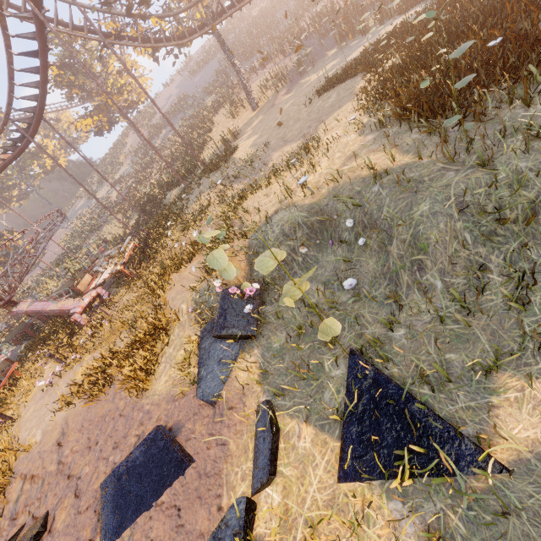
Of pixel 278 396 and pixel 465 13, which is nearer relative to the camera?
pixel 278 396

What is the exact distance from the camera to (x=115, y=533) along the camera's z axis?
389cm

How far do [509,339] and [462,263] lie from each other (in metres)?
1.00

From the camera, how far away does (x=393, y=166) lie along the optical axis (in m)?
4.46

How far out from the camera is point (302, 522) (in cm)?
275

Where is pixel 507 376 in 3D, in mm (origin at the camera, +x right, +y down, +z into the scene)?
(2294, 1026, 2617)

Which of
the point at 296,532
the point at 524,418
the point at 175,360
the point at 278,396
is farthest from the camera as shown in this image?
the point at 175,360

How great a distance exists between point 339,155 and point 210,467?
254 inches

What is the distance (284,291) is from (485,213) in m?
2.53

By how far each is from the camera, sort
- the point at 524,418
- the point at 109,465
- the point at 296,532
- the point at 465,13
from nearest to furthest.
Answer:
the point at 524,418 → the point at 296,532 → the point at 109,465 → the point at 465,13

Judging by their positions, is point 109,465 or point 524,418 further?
point 109,465

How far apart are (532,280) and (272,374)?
355 centimetres

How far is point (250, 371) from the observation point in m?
4.52

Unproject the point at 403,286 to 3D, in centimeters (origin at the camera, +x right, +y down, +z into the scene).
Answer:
(189, 23, 385)

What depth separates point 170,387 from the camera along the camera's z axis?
18.3 feet

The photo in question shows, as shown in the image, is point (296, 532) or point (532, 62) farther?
point (532, 62)

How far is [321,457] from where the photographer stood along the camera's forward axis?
306cm

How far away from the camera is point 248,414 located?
3.81 meters

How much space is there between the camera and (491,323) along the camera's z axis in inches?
119

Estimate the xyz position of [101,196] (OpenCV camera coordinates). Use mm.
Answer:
(-31269, -13646, 49906)

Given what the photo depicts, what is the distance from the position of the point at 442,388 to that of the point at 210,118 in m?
35.4

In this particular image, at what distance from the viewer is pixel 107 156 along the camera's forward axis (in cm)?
6044

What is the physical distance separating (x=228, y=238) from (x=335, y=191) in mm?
3001
